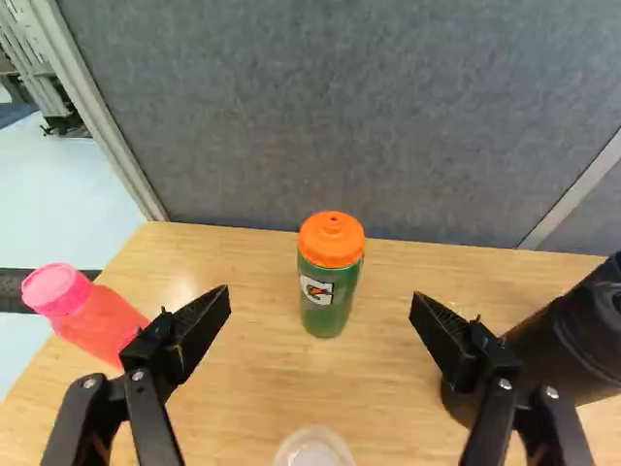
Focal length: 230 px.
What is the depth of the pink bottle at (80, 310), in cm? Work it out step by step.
True size ≈ 6.3 cm
Endpoints: (64, 338), (96, 285)
Size in pixels = √((96 − 64)² + (338 − 285)²) = 62 px
Distance = focal length × true size / size in pixels = 230 × 6.3 / 62 = 23.4 cm
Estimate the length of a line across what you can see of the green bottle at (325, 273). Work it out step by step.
True size ≈ 6.4 cm
Endpoints: (299, 272), (358, 275)
Size in pixels = √((358 − 299)² + (275 − 272)²) = 59 px
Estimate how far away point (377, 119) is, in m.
0.367
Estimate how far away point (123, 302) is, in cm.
29.1
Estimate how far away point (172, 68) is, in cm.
33.6
